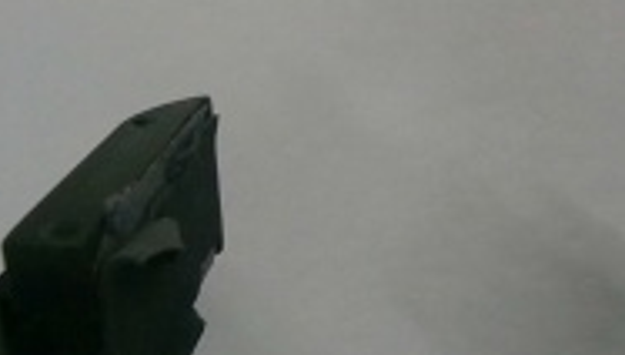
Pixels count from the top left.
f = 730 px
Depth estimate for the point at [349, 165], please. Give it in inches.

roughly 5.6 in

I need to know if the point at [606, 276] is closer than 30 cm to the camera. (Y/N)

Y

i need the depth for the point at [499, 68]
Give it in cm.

roughly 14.4 cm

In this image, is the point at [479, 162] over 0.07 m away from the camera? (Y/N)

Y

